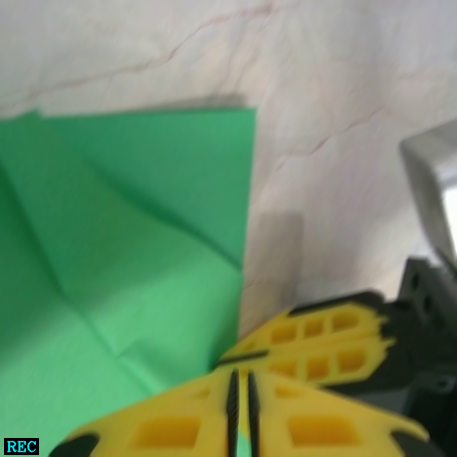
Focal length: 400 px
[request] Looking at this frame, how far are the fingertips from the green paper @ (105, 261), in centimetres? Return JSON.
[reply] {"value_cm": 4.9}
